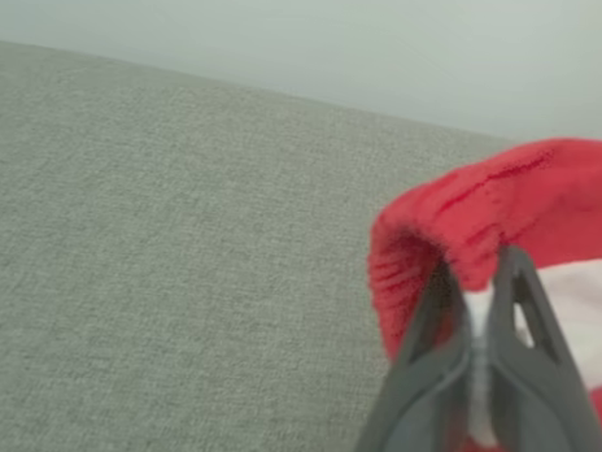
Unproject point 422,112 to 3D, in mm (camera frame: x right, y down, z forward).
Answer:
(101, -96, 524)

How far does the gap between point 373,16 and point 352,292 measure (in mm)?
317

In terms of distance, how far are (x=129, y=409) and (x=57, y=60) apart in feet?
0.848

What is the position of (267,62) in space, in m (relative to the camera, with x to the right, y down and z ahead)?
(-0.023, -0.130, 0.528)

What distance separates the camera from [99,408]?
0.644 feet

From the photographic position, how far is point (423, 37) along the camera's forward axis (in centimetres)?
49.0

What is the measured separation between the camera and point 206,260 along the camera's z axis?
0.808ft

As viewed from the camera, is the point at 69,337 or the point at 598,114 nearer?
the point at 69,337

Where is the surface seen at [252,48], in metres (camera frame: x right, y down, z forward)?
(-0.035, -0.140, 0.524)

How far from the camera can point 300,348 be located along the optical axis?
0.214 m

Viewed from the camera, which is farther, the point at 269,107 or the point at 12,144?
the point at 269,107

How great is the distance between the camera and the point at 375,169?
0.312 metres

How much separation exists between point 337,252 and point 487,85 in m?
0.310

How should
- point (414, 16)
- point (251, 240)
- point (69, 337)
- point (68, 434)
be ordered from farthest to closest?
point (414, 16)
point (251, 240)
point (69, 337)
point (68, 434)

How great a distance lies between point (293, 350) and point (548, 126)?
15.17 inches

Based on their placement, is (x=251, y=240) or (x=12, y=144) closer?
(x=251, y=240)

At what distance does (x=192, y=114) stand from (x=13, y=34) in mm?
283

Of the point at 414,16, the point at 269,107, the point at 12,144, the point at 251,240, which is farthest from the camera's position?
the point at 414,16

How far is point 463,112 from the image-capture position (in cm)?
51.7

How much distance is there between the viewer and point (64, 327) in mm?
219

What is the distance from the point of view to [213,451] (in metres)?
0.185

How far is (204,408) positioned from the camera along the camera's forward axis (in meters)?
0.196

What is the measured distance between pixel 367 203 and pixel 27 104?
169 mm
